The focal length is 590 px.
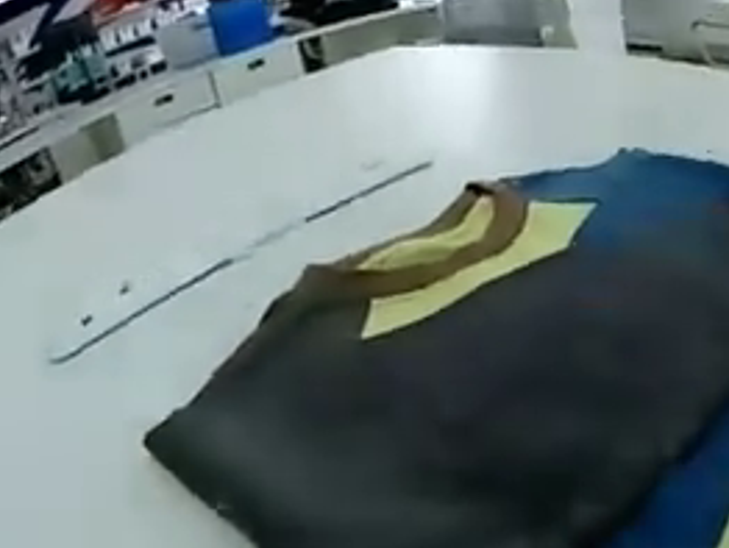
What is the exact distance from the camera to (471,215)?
12.64 inches

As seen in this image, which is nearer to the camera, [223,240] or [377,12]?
[223,240]

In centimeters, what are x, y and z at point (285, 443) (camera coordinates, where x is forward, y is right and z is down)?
(19.2, -2.7, 5.7)

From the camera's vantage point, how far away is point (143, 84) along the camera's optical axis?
2.388 metres

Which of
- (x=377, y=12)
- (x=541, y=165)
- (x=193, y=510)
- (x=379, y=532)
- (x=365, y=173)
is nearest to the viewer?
(x=379, y=532)

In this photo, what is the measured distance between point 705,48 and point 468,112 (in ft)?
8.891

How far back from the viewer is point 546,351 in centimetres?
20.5

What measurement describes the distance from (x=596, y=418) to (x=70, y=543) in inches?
7.53

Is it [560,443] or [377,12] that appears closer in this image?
[560,443]

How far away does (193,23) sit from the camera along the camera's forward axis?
99.01 inches

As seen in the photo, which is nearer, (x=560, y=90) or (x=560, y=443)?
(x=560, y=443)

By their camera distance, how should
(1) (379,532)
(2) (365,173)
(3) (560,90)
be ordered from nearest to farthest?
(1) (379,532) → (2) (365,173) → (3) (560,90)

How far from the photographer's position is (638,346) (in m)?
0.195

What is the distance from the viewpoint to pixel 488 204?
1.071 feet

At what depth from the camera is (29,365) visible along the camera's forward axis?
319mm

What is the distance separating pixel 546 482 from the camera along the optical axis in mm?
152

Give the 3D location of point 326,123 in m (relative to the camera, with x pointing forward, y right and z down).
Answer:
(0.621, -0.040, -0.164)

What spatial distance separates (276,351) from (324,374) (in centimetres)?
3.1

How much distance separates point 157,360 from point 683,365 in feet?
0.775

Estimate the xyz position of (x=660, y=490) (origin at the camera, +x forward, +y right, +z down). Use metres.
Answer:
(0.141, 0.084, 0.057)

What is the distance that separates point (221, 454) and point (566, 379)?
4.83 inches

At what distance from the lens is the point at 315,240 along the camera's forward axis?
355 mm

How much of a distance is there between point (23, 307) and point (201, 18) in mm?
2442
